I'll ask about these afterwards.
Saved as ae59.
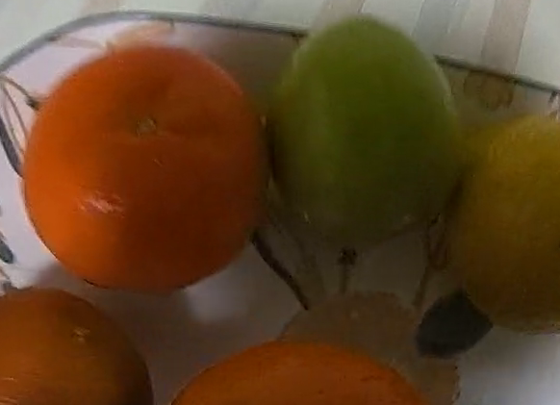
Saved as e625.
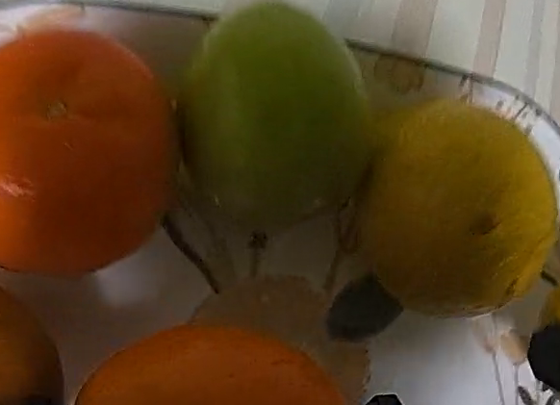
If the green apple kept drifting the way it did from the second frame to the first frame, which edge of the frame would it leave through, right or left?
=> right
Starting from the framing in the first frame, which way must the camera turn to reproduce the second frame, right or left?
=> right
